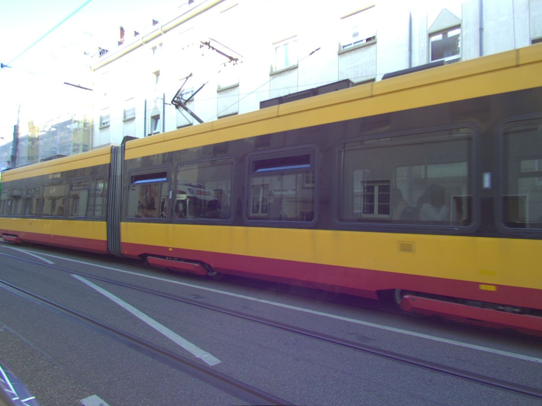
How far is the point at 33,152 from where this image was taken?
3991cm

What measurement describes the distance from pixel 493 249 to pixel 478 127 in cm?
136

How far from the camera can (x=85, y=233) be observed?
32.9 feet

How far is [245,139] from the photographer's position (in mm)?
6261

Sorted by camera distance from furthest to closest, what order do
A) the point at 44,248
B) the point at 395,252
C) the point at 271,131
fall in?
the point at 44,248 > the point at 271,131 > the point at 395,252

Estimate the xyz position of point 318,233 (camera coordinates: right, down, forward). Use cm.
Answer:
(73, 46, 512)

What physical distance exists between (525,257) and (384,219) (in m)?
1.54

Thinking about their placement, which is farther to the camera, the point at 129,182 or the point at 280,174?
the point at 129,182

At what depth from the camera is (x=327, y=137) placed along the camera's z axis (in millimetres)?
5125

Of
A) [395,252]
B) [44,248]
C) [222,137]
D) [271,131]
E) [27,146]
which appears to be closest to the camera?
[395,252]

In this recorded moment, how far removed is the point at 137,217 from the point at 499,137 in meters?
7.67

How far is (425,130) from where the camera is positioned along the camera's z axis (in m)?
4.33

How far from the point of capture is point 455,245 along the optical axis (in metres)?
3.99

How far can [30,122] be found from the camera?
36650 mm

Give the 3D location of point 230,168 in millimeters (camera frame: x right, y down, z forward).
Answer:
(-1120, -921, 9382)

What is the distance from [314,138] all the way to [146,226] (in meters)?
4.74

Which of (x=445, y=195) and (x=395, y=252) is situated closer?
(x=445, y=195)

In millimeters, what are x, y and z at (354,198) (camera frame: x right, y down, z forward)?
(1182, -67, 4778)

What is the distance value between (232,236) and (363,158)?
2756 millimetres

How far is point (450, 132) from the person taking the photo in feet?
13.4

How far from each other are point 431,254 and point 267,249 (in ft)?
8.44

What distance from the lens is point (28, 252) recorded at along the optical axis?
40.2ft

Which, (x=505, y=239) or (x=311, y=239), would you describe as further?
(x=311, y=239)
